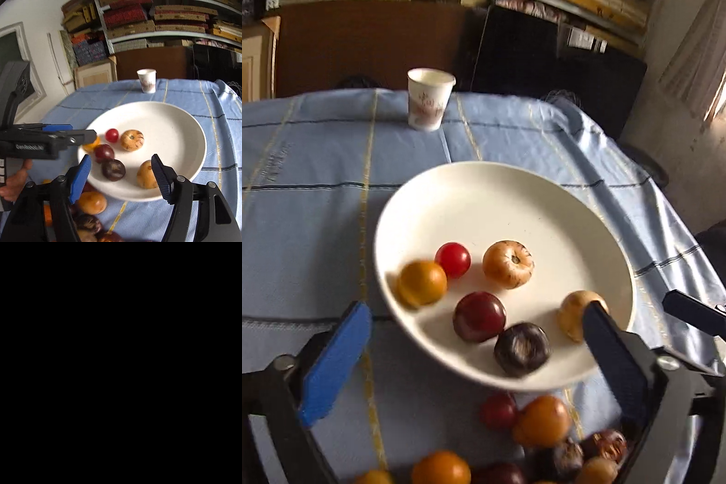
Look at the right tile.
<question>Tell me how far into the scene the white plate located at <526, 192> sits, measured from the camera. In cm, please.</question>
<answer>33.9</answer>
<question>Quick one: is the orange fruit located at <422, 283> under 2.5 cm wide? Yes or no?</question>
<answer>No</answer>
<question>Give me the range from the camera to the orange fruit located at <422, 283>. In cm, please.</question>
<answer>20.4</answer>
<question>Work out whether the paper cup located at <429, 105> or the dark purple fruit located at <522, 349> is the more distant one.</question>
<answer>paper cup</answer>
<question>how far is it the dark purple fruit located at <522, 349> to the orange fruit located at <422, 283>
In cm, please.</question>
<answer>8.8</answer>
